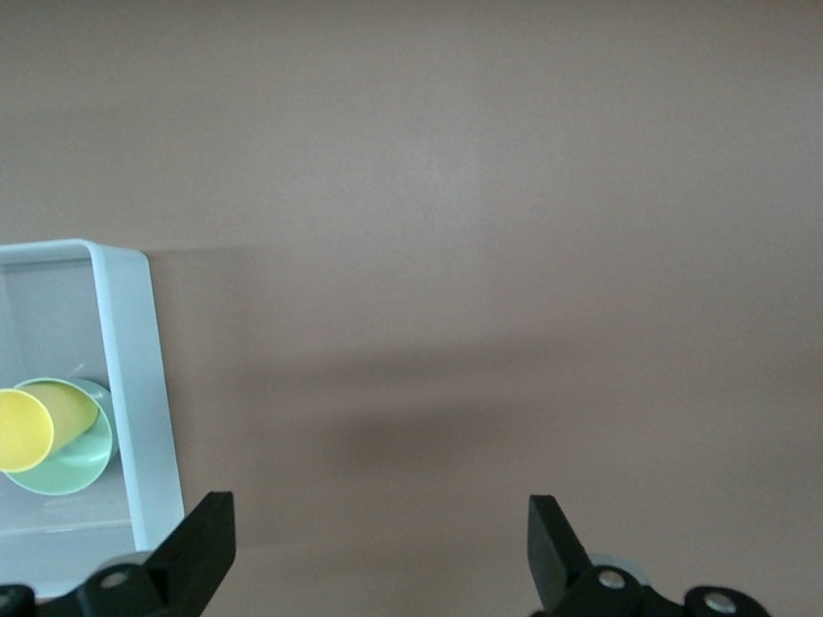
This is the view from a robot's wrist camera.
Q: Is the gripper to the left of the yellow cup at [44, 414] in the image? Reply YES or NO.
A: NO
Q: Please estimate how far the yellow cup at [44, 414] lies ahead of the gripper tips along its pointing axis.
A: ~0.279m
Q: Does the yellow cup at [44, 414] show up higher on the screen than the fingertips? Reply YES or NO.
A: YES
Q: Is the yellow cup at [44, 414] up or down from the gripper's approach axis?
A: down
